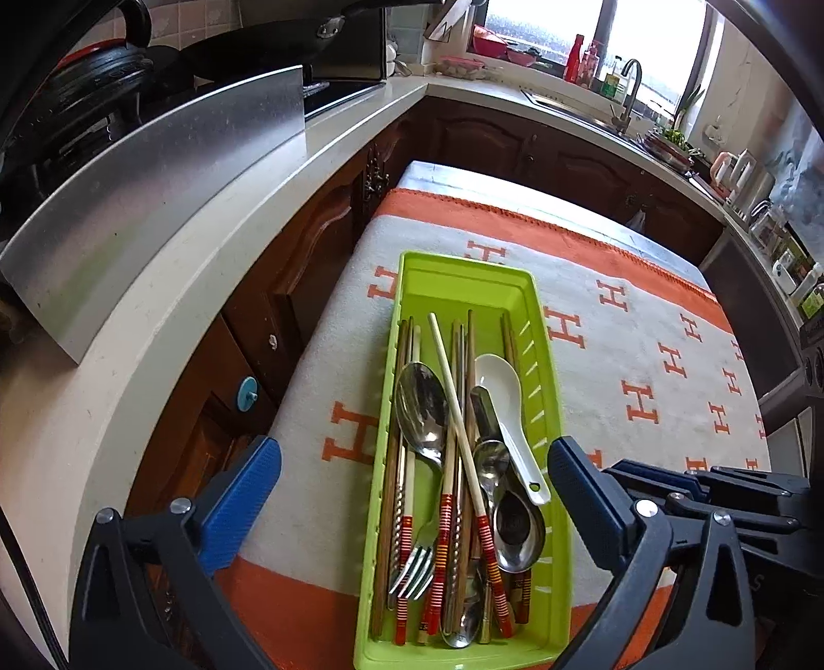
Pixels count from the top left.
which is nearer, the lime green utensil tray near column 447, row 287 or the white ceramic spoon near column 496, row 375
the white ceramic spoon

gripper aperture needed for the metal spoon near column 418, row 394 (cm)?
approximately 3.3 centimetres

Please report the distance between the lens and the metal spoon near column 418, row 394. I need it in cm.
approximately 20.8 centimetres

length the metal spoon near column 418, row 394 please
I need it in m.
approximately 0.067 metres

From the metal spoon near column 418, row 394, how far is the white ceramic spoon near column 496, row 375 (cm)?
approximately 6.9 centimetres

